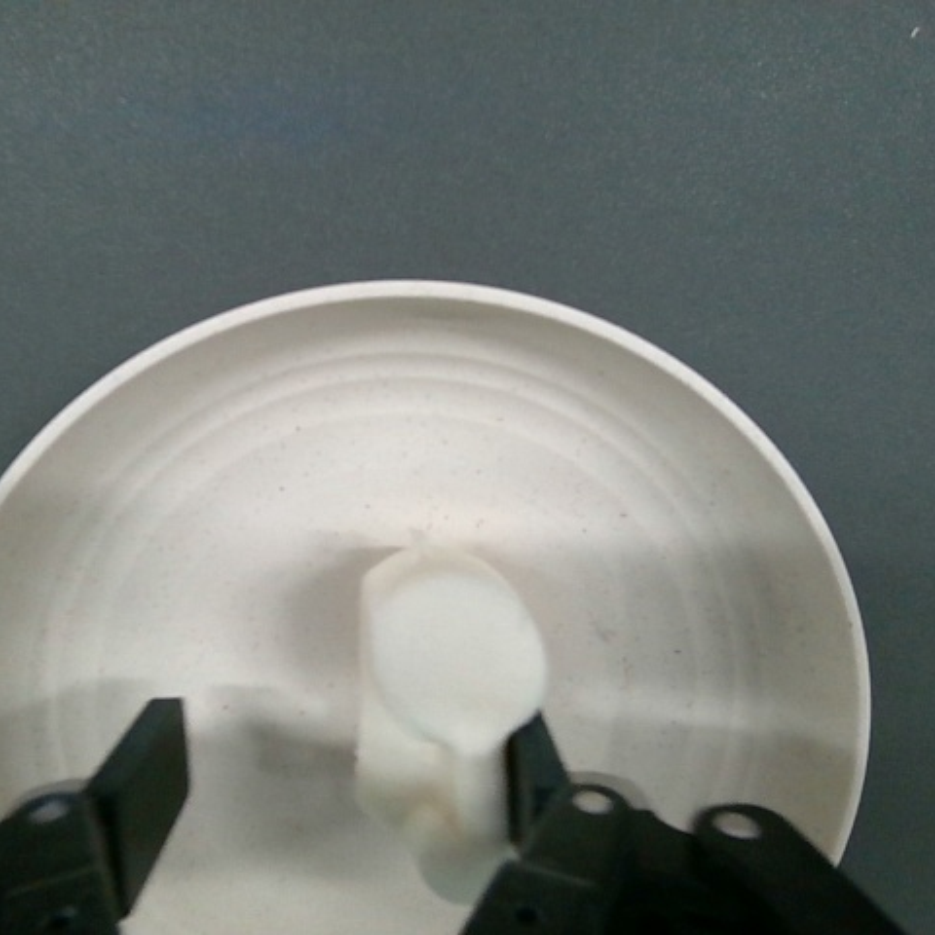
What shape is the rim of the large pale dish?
The rim is round.
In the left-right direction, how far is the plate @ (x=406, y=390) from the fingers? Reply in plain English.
I need to move sideways to line up with the plate @ (x=406, y=390), and the move is 13mm to the right.
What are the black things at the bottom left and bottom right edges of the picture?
gripper fingers
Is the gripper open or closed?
The gripper is open.
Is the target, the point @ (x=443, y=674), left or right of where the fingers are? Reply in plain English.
In this image, the point @ (x=443, y=674) sits on the gripper's right.
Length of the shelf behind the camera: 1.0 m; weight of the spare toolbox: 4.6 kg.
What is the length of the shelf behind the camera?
The shelf behind the camera is 1.0 m long.
